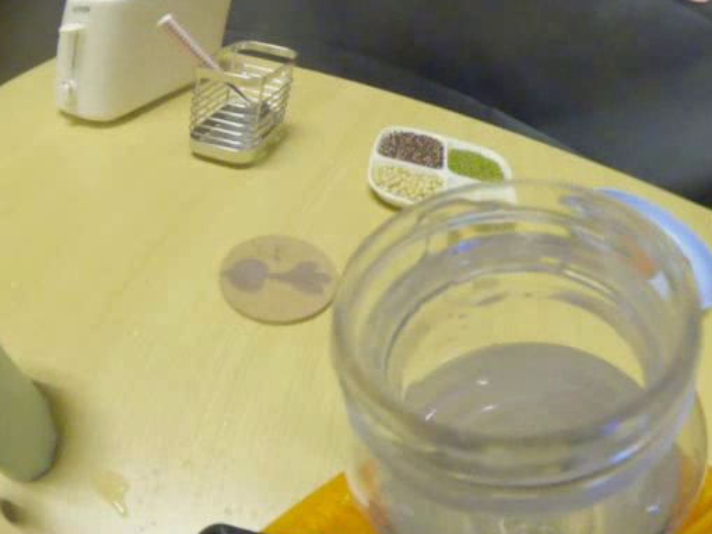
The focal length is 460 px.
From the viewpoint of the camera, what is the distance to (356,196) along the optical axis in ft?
1.350

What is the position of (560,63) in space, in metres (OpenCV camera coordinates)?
(0.299, -0.384, 0.620)

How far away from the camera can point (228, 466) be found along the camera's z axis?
0.221m

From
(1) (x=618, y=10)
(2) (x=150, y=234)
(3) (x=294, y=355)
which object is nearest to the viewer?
(3) (x=294, y=355)

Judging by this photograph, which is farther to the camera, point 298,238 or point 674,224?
point 674,224

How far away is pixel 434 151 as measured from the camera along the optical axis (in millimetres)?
462

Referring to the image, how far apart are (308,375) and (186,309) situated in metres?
0.098

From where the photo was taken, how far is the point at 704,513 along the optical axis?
70mm

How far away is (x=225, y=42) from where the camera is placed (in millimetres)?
824

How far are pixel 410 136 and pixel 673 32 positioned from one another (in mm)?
485

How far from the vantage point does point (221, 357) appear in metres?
0.274

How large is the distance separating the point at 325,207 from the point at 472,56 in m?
0.483

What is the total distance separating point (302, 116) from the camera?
51.2cm

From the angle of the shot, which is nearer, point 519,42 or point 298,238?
point 298,238

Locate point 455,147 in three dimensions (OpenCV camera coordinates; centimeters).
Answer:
(10.4, -15.3, 48.8)

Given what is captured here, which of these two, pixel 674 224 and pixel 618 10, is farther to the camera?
pixel 618 10

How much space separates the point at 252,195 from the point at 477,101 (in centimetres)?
50.2

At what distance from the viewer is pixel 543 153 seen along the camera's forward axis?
563 mm

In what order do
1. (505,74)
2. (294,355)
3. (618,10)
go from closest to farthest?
(294,355), (618,10), (505,74)

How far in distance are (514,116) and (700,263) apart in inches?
17.28

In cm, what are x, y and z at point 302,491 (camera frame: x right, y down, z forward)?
(-3.9, 13.1, 21.6)

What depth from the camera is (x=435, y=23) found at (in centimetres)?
66.2

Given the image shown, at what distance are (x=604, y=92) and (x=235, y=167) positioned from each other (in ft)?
1.917
